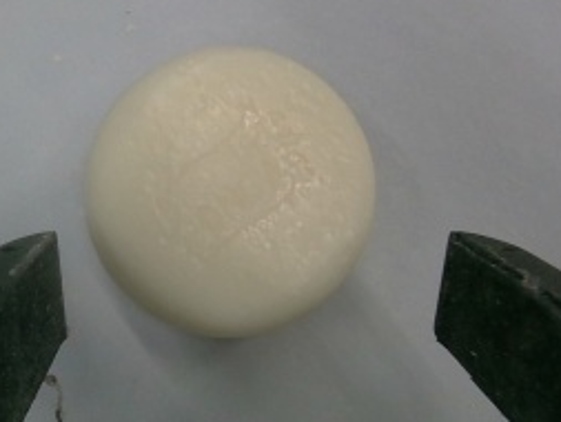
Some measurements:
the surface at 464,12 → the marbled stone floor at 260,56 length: No marbled stone floor visible.
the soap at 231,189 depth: 9.9 centimeters.
